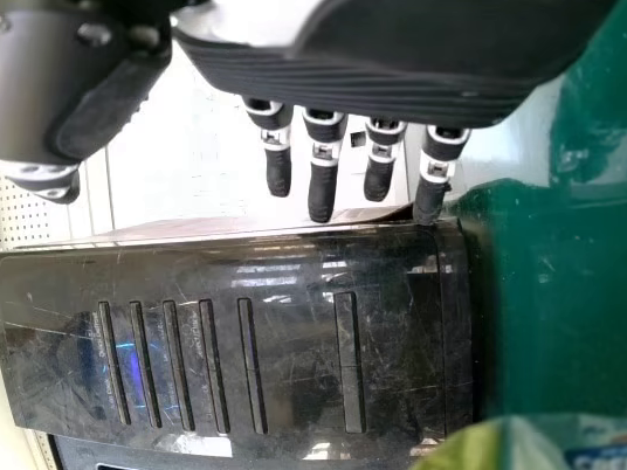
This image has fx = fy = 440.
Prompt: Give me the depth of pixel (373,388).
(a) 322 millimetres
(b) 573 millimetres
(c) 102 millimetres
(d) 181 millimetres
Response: (d)

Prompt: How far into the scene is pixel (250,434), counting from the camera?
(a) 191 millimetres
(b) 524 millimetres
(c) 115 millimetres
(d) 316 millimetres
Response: (a)

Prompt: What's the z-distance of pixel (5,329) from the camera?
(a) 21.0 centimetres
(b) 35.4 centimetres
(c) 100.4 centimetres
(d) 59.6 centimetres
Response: (a)

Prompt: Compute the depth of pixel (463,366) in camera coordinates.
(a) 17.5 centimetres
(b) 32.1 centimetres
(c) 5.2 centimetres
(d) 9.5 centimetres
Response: (a)

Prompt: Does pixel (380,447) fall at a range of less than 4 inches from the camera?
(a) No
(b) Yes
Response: (a)

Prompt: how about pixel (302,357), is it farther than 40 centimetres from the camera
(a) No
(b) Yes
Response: (a)

